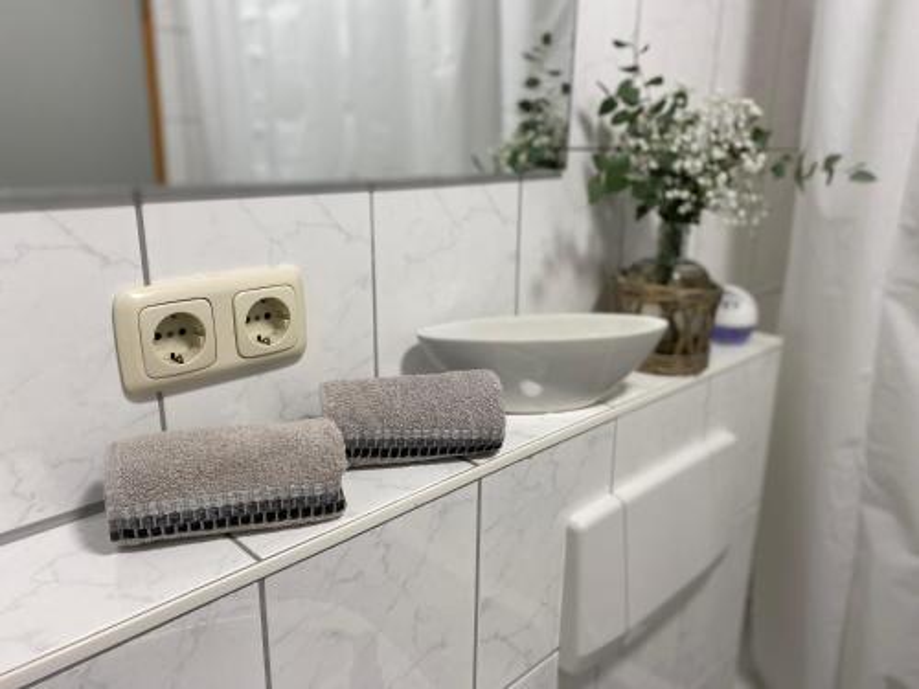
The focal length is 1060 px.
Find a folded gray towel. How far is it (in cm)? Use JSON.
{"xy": [223, 480], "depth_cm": 78.2}
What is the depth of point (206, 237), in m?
0.854
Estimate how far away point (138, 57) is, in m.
0.920
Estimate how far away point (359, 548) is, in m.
0.829
